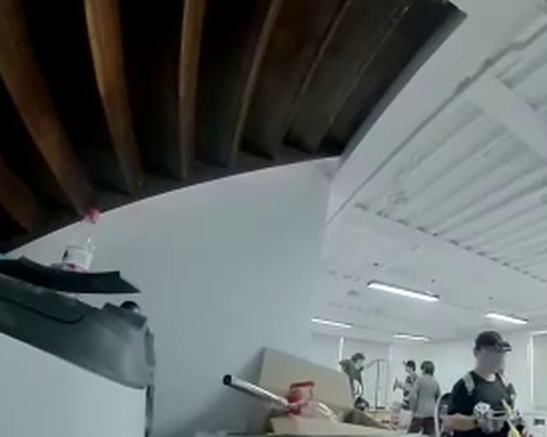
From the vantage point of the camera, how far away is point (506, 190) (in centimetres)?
220.7

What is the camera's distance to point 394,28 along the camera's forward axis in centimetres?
134.4

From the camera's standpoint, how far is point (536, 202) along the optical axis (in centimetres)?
217.0

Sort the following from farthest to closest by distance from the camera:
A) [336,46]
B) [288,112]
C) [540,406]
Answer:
[540,406] > [288,112] > [336,46]

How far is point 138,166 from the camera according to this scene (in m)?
1.671

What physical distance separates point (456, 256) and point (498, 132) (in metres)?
2.010

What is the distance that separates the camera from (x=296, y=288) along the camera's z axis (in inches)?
73.55

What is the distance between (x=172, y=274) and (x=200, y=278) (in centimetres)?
15.0

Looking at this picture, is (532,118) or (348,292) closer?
(532,118)

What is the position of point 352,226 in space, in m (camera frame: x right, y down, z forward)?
(0.781, 0.062, 3.035)

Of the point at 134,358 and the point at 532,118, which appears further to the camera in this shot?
the point at 532,118

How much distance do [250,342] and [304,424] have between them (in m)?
0.848

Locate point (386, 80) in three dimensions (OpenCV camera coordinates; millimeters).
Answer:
(585, -814, 1661)

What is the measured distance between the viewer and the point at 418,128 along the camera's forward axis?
168.9 cm

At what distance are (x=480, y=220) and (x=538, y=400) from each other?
438.2cm

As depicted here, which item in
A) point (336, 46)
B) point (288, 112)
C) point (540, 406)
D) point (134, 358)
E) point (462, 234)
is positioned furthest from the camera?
point (540, 406)

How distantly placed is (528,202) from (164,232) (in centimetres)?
293.8

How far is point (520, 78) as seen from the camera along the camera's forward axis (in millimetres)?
1403

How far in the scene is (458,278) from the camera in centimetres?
383.7

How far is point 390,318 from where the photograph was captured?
4.692 meters

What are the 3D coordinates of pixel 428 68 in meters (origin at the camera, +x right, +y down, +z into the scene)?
(0.681, -0.770, 1.341)

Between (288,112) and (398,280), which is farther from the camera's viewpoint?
(398,280)

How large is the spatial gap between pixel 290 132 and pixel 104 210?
115.5cm
